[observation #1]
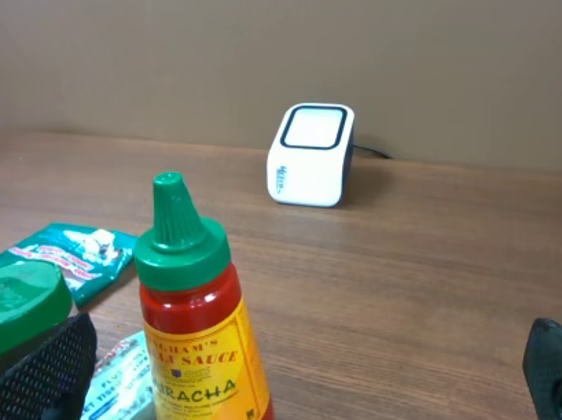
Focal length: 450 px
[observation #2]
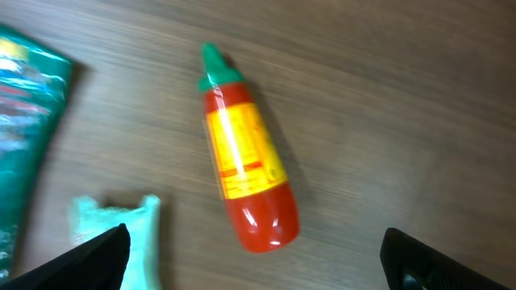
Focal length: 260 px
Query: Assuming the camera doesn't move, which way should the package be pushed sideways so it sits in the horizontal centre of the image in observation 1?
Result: right
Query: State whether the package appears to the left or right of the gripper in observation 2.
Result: left
